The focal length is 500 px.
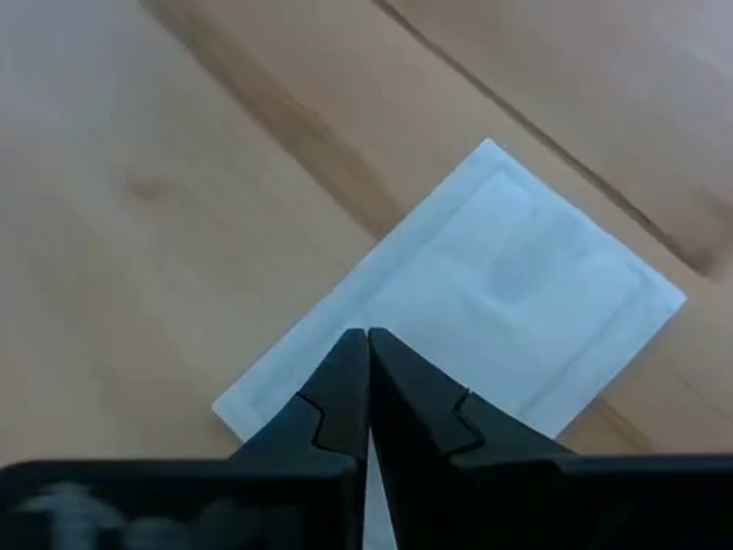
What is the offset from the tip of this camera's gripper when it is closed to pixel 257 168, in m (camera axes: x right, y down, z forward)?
(-0.027, -0.042, 0.000)

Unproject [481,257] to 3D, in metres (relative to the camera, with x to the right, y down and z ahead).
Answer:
(0.023, -0.004, 0.103)

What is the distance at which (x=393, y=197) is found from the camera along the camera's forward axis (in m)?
0.11

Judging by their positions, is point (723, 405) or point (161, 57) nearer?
point (723, 405)

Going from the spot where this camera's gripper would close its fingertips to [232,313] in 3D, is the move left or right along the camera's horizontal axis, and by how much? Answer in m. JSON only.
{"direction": "left", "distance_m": 0.031}

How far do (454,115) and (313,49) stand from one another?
0.04 meters

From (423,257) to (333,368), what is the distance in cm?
3.3

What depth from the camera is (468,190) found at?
105 mm

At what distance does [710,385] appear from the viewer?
0.314 feet

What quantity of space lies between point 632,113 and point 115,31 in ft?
0.40

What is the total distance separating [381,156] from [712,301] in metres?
0.07

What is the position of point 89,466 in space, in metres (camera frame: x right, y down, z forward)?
(-0.020, 0.014, 0.034)

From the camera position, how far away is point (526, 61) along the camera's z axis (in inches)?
4.30

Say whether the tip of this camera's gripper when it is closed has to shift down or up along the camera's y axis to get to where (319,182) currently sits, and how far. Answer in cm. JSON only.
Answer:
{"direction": "up", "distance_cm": 3.8}

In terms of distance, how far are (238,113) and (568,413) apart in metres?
0.09

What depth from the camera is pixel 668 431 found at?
0.10 m

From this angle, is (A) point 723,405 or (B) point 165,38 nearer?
(A) point 723,405

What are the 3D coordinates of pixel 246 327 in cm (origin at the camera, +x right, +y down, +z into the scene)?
(-2.5, 1.1, 10.4)

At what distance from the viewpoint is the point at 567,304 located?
0.329 feet

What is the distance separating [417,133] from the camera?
0.355 ft

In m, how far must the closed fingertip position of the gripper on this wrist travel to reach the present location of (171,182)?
0.06

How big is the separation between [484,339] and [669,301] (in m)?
0.04

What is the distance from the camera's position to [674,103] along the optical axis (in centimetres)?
10.5

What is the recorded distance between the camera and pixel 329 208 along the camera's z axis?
107mm
